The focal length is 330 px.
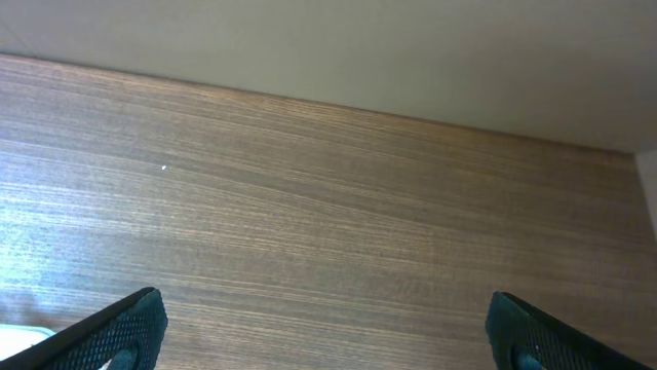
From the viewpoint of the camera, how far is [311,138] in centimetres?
38.8

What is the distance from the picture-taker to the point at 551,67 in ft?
1.032

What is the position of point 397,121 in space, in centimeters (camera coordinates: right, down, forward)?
(9.0, -7.7, 41.6)

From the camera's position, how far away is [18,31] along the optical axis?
323 millimetres

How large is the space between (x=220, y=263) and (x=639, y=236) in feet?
1.703

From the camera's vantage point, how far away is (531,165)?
17.00 inches

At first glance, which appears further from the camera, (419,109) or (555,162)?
(555,162)

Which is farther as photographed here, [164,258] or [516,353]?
[164,258]

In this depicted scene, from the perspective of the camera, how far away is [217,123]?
1.220 feet

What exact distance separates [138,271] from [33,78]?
0.240 meters

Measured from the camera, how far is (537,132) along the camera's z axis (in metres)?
0.432

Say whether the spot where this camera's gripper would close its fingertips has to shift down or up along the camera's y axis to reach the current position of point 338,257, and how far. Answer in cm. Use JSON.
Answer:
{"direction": "down", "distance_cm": 4.2}

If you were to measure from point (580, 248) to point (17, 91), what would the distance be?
66.1 centimetres

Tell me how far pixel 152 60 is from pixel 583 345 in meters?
0.403

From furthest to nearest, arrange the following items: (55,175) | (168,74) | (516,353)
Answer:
(168,74), (55,175), (516,353)

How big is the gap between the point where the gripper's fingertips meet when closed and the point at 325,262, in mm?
255

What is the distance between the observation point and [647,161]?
457 millimetres

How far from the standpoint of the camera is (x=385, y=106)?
40.3 cm

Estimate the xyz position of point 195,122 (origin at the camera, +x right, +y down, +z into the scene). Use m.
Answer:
(-0.144, -0.067, 0.368)

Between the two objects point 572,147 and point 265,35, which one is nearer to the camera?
point 265,35

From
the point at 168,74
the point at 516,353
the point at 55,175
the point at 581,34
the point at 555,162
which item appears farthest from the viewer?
the point at 555,162

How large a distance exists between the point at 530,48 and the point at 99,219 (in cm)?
43.0

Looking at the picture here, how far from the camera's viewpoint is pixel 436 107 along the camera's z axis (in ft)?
1.295

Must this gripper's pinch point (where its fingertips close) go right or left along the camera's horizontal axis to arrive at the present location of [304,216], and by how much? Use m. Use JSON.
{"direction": "left", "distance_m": 0.022}

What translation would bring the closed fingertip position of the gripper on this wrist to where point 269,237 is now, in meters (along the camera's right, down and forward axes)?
(-0.057, 0.021, 0.248)

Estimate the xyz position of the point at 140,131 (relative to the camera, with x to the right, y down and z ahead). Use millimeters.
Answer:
(-198, -56, 354)

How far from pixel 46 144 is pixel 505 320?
417 mm
